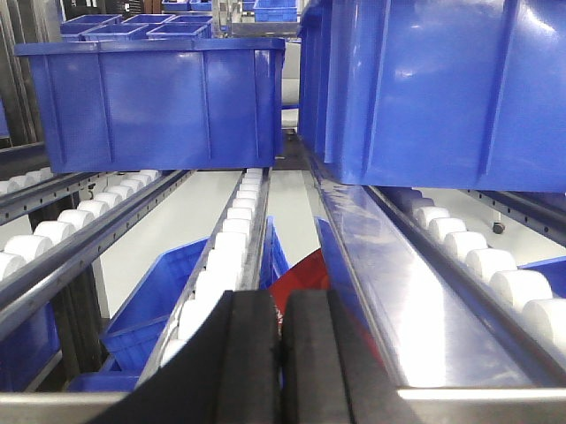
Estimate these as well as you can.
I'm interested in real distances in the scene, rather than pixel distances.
The distance from pixel (409,346) to pixel (409,208) is 21.3 cm.
Pixel (211,253) appears at a camera distance of 30.4 cm.
The z-distance from the camera to pixel (194,368) is 7.7 cm.
